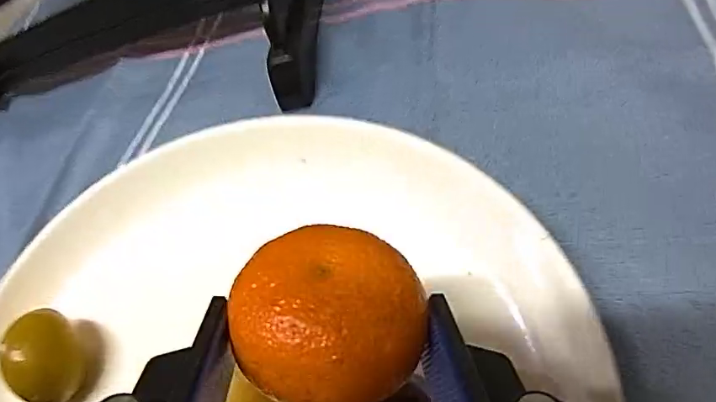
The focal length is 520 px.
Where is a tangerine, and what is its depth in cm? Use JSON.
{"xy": [326, 310], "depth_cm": 10.1}
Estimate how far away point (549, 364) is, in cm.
12.7
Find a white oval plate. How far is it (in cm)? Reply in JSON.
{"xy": [135, 261], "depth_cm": 21.7}
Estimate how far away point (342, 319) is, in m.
0.101
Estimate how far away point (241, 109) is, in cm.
27.8
